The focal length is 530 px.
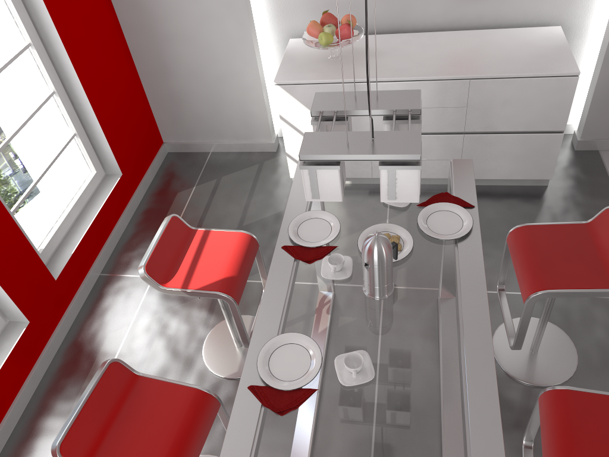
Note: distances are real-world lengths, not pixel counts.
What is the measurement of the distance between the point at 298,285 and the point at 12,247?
173cm

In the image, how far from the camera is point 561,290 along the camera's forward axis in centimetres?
212

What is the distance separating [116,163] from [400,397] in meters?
2.88

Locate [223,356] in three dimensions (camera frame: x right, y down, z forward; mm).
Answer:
(-454, 716, 2948)

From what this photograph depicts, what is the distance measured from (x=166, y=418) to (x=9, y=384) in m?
1.36

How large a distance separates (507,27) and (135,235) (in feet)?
9.67

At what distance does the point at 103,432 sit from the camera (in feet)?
6.26

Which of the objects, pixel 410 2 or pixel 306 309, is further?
pixel 410 2

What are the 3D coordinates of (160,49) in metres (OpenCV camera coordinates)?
(-1.05, -1.31, 3.84)

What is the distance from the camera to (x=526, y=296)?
2.18m

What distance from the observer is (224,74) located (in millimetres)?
3902

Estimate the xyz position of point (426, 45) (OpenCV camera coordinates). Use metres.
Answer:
(0.80, -1.20, 3.45)

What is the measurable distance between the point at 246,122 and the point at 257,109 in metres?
0.16

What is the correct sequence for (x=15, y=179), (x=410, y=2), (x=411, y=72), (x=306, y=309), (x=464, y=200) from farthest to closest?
(x=410, y=2) → (x=411, y=72) → (x=15, y=179) → (x=464, y=200) → (x=306, y=309)

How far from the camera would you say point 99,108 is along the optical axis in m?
3.52

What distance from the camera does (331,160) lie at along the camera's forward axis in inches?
51.7

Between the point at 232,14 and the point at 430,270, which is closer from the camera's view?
the point at 430,270

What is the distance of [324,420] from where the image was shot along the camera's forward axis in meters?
1.58

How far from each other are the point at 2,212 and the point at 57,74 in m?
1.06

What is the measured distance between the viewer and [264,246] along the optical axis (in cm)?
355

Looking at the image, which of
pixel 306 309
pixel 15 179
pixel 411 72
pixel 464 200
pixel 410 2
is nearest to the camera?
pixel 306 309

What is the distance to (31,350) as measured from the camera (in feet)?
9.66

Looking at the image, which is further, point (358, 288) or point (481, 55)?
point (481, 55)
